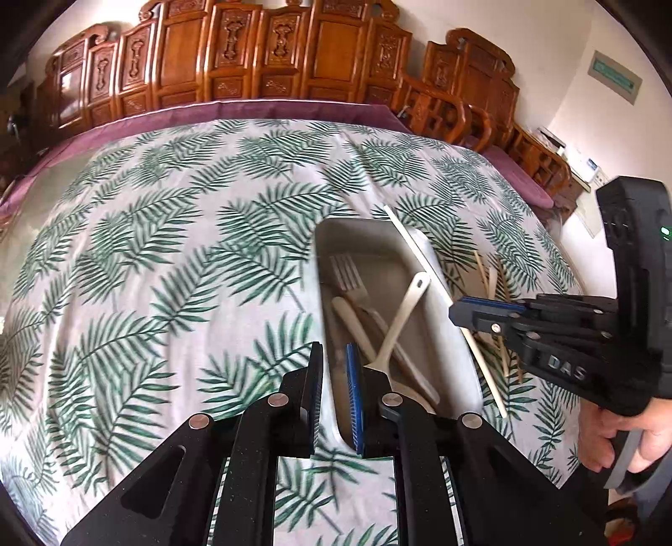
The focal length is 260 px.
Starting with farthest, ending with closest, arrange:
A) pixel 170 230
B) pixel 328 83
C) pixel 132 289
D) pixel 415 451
pixel 328 83 → pixel 170 230 → pixel 132 289 → pixel 415 451

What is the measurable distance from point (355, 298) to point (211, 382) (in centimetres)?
15.5

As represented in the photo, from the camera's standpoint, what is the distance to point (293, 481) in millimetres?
155

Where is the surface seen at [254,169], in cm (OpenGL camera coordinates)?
(-12.5, 17.8, -35.4)

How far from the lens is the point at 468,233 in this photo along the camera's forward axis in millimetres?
370

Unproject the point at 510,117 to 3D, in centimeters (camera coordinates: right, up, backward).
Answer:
(107.4, 103.3, -105.3)

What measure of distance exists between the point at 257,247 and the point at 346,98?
1074 mm

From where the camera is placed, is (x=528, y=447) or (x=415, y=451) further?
(x=528, y=447)

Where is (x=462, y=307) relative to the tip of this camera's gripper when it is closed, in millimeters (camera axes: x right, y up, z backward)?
(81, 21, -21)

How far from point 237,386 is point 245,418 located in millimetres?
138

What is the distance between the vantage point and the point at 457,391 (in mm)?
198

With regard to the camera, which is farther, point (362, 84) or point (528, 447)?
point (362, 84)

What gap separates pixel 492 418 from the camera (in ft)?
0.685

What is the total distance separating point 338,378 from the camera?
0.659 ft

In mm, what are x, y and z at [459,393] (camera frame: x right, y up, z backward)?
(109, -94, -195)

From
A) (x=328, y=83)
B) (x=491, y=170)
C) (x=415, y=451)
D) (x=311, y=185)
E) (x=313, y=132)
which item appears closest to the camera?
(x=415, y=451)

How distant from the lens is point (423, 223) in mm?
352

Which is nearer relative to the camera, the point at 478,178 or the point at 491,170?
the point at 478,178

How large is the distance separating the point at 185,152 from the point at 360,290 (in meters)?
0.398

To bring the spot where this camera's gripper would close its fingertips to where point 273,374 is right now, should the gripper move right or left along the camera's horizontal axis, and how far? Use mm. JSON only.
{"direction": "left", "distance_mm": 52}

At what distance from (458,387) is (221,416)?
201 millimetres

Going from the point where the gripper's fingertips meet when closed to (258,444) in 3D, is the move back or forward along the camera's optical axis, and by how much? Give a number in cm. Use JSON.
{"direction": "back", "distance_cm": 7.2}

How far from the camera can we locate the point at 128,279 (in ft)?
0.709

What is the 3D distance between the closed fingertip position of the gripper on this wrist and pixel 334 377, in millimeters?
81

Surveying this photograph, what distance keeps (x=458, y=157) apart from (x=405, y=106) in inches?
22.96

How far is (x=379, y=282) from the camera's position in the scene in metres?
0.273

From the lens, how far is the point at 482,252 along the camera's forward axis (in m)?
0.351
